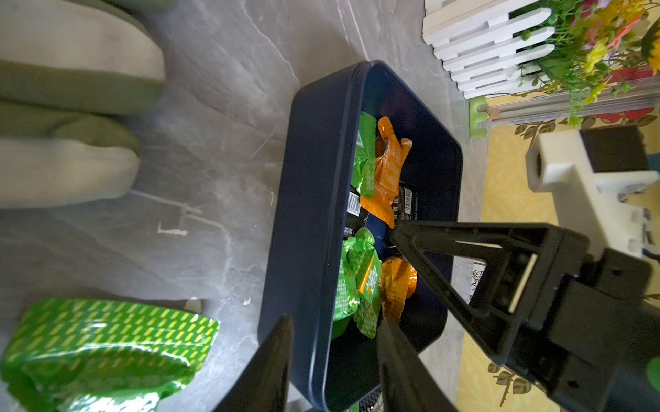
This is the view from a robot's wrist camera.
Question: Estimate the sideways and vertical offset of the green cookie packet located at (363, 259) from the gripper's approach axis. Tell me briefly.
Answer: It's 2.6 centimetres right and 4.0 centimetres down.

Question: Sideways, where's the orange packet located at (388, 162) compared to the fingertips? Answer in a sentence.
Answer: In the left-right direction, the orange packet located at (388, 162) is displaced from the claw by 5.4 centimetres right.

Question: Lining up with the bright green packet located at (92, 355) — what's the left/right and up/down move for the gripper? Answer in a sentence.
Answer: Relative to where the gripper currently aims, the bright green packet located at (92, 355) lies 9.6 centimetres left and 0.6 centimetres down.

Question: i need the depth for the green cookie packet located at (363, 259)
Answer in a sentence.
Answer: Seen from the camera, the green cookie packet located at (363, 259) lies at a depth of 19.2 centimetres.

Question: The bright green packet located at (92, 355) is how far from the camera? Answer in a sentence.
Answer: The distance from the camera to the bright green packet located at (92, 355) is 9.3 centimetres.

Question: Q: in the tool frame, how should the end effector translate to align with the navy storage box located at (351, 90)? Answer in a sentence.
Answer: Lining the jaws up with the navy storage box located at (351, 90) requires a translation of 1.1 centimetres right and 8.1 centimetres up.

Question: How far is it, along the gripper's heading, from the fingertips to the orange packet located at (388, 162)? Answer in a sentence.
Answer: The orange packet located at (388, 162) lies ahead of the gripper tips, along the gripper axis, by 14.7 centimetres.

